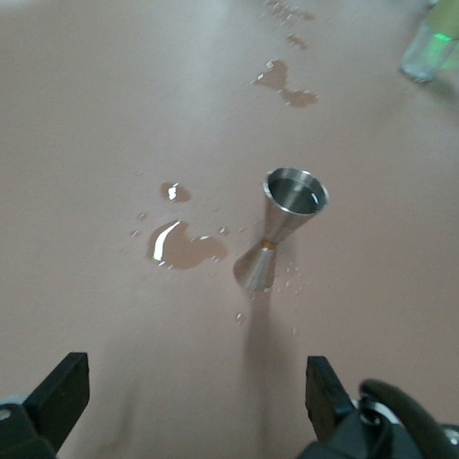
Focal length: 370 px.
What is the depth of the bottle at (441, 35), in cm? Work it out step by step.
True span ≈ 6.9 cm
Opposite edges: (423, 23), (455, 44)
Span in pixels = √((455 - 423)² + (44 - 23)²) = 38 px
Depth = focal length · true span / span in pixels = 370 · 6.9 / 38 = 67.2 cm
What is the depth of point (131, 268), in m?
0.338
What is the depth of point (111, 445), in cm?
25.1
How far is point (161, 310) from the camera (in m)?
0.319
